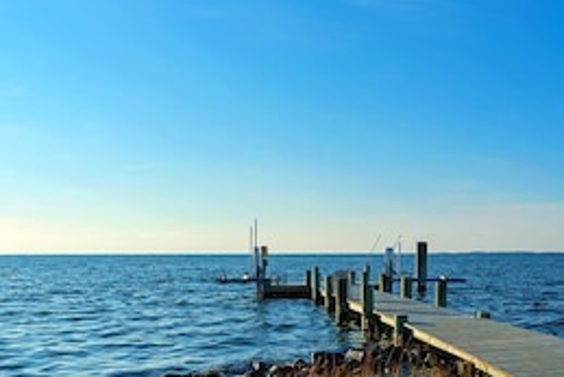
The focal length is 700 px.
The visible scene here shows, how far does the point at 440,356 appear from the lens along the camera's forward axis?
560 inches

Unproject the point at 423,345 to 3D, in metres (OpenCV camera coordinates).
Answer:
(3.06, 3.44, 14.83)

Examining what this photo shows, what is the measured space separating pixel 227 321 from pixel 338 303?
463 cm

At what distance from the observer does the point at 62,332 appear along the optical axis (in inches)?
912

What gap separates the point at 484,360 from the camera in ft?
32.8

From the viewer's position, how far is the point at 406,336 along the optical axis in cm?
1490

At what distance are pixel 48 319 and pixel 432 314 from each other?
1646cm

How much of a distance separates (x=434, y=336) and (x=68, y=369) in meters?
7.76

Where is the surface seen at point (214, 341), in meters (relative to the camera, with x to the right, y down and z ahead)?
(-1.79, 4.33, 20.19)

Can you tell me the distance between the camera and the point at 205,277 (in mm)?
64026

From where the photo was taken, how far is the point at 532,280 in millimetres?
52446

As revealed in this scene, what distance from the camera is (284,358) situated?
1657cm

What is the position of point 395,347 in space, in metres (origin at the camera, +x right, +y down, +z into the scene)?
(2.31, 3.28, 14.03)

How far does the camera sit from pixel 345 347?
61.8 feet

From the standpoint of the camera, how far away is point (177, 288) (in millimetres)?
48250

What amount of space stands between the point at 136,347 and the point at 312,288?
1522 centimetres
